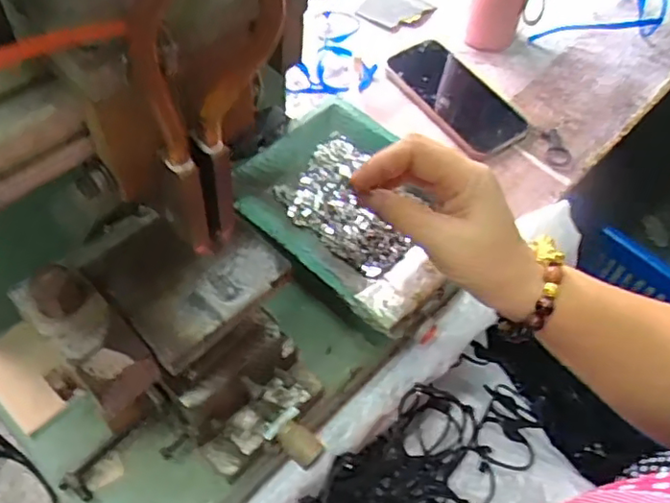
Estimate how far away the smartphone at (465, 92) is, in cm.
65.3
